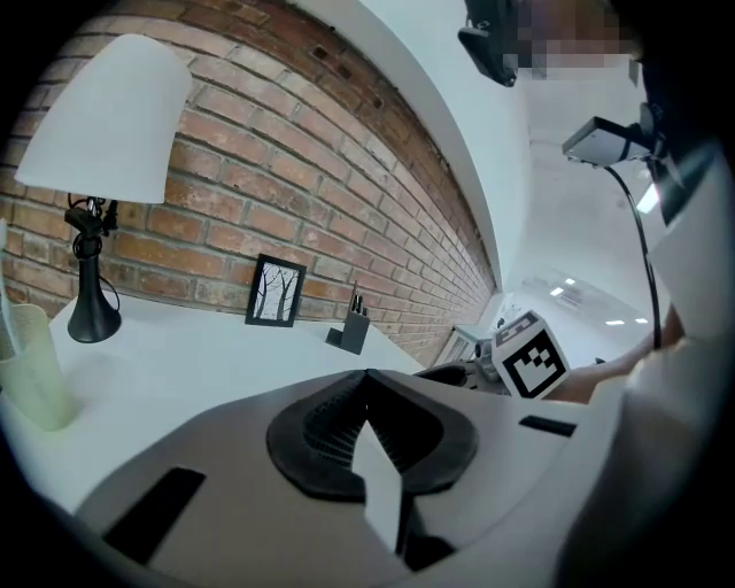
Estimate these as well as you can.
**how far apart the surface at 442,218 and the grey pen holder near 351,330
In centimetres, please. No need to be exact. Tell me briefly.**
I get 63 cm.

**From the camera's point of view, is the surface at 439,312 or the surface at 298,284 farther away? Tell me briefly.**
The surface at 439,312 is farther.

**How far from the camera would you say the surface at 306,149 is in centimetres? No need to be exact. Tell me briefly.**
Roughly 29 cm.

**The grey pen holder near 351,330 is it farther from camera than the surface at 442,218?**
no

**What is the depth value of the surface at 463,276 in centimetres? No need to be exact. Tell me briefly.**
Looks like 116 cm.

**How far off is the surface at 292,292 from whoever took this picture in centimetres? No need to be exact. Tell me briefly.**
The depth is 38 cm.

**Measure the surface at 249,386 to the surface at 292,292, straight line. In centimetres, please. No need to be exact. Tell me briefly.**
~23 cm

